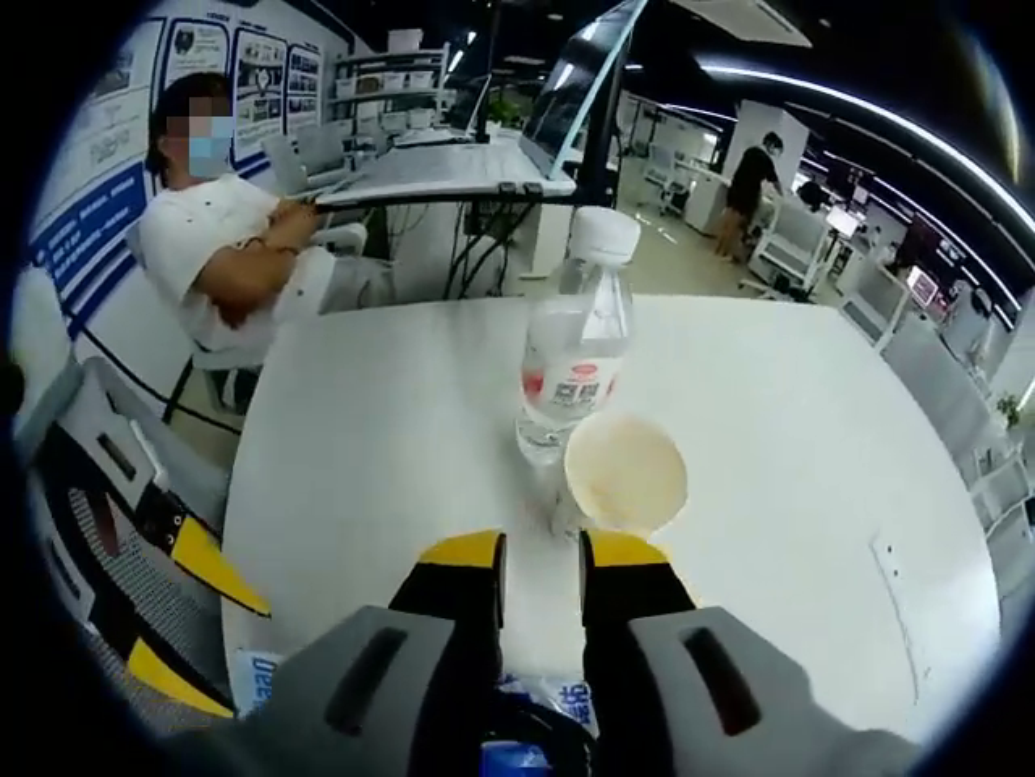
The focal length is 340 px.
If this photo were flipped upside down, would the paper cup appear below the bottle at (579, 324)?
No.
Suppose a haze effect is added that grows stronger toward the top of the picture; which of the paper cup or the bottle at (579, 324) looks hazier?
The bottle.
